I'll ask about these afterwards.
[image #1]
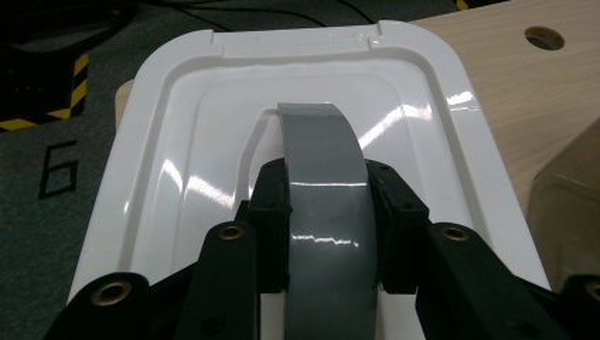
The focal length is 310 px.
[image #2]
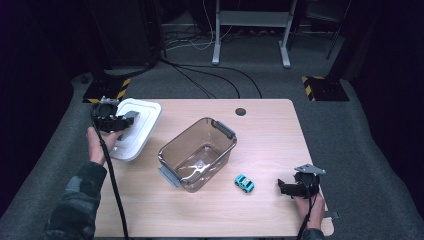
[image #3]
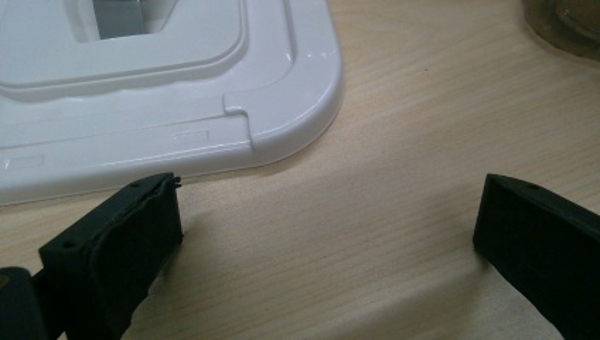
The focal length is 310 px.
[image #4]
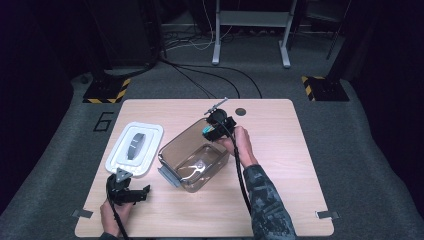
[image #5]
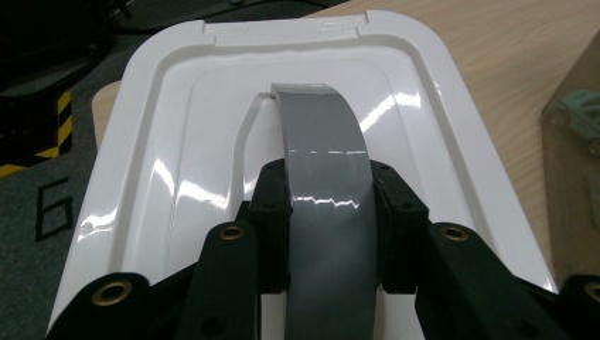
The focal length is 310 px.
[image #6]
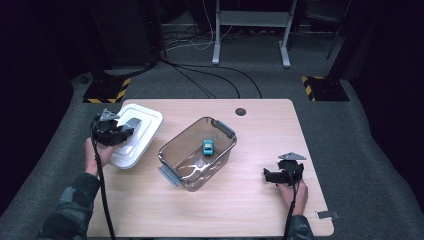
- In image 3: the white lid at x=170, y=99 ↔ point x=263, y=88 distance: 36 millimeters
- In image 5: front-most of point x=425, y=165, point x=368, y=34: point x=425, y=165
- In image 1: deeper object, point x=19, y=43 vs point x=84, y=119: point x=19, y=43
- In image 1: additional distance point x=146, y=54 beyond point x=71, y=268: 442 millimeters
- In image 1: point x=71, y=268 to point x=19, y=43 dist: 1086 millimeters
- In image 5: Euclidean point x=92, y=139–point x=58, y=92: 361 millimeters
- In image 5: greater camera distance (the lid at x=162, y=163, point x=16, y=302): point x=16, y=302
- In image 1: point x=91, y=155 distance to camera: 1054 millimeters
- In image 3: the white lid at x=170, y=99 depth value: 115 millimeters
